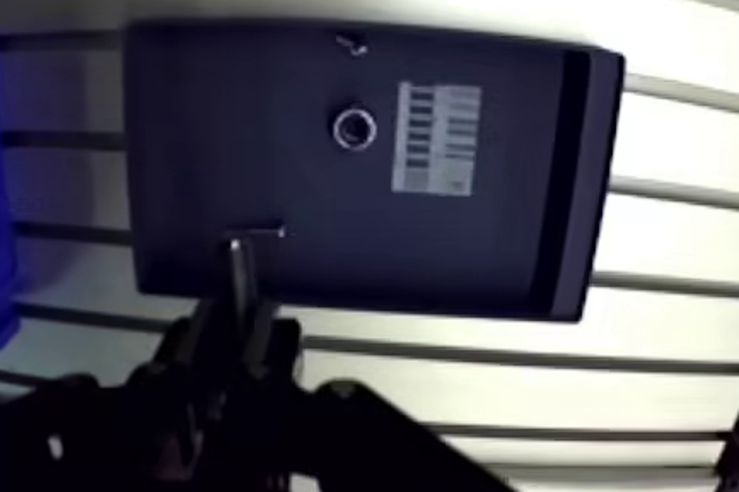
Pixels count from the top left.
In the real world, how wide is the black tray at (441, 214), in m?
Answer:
Looks like 0.129 meters.
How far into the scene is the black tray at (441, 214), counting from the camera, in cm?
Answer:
I'd estimate 30.0 centimeters.
